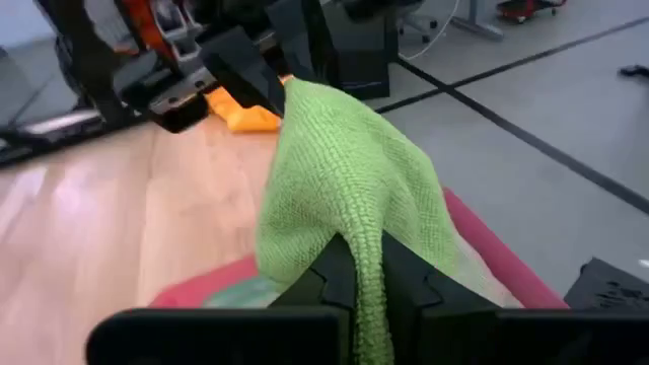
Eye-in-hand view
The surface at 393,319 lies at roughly 7.1 centimeters from the camera.
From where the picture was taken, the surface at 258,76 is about 18.8 centimeters away.
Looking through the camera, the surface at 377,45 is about 194.0 centimeters away.
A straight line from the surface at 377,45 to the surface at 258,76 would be 194.5 centimeters long.
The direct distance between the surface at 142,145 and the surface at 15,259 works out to 24.0 centimeters.
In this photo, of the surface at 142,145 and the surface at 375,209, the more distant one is the surface at 142,145.
